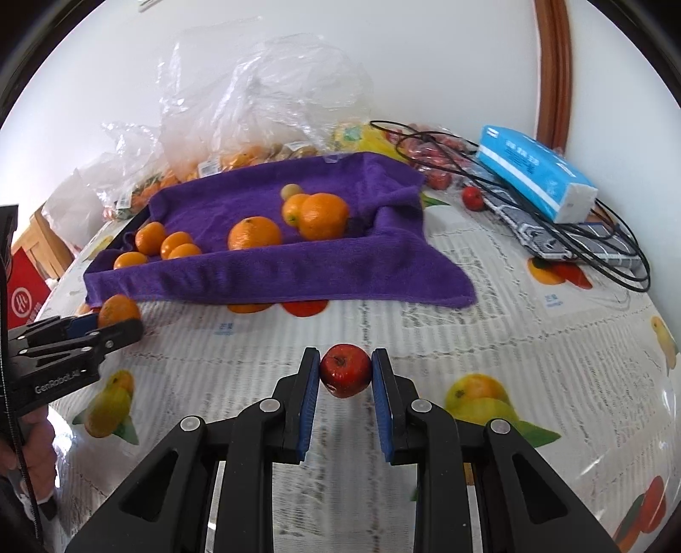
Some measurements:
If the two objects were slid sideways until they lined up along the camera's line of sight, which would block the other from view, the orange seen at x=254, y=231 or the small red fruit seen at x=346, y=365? the small red fruit
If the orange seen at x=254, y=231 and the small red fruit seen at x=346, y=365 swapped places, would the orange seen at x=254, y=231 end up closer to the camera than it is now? yes
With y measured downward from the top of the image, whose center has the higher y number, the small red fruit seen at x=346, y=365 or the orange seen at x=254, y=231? the small red fruit
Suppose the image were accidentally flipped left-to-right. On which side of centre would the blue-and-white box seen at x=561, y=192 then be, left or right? left
